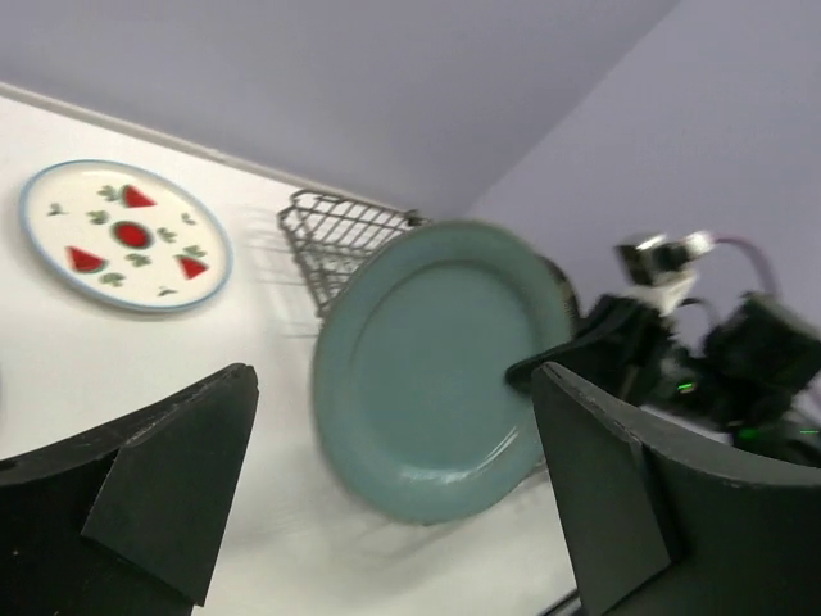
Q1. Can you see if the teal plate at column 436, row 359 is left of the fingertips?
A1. no

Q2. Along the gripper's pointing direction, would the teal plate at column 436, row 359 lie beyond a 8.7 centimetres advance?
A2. yes

